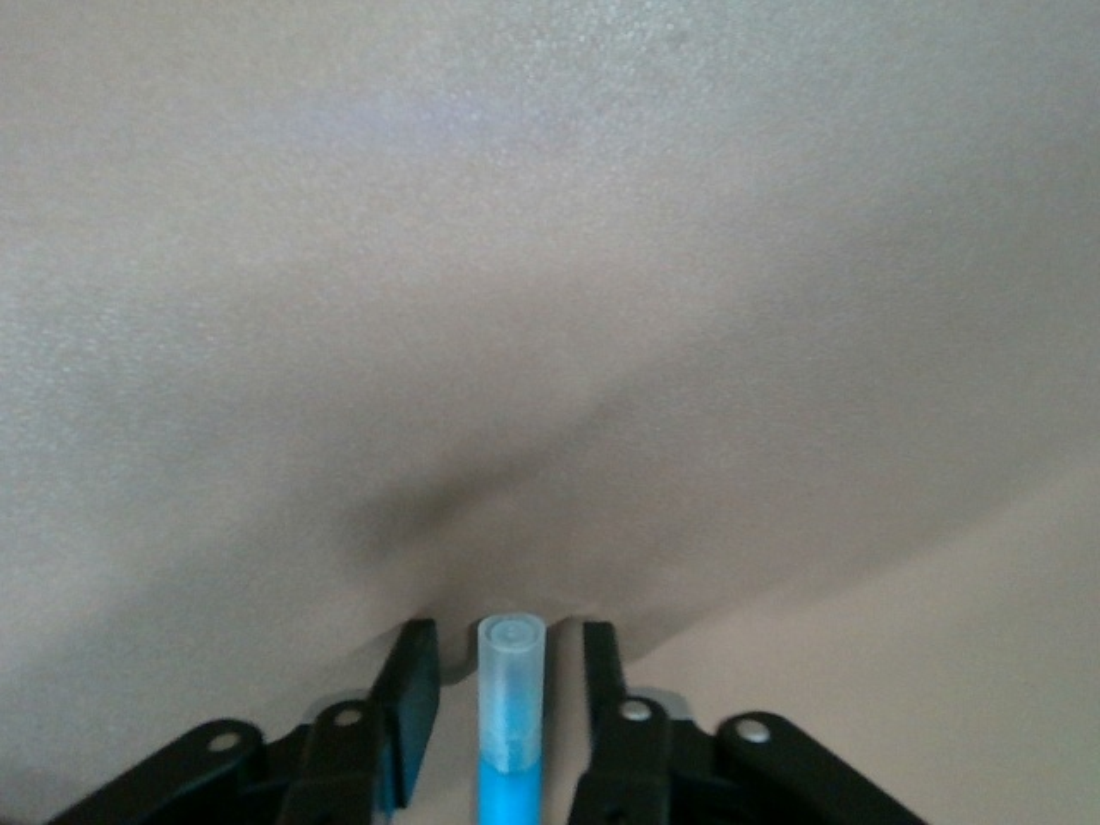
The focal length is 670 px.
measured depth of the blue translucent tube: 146 mm
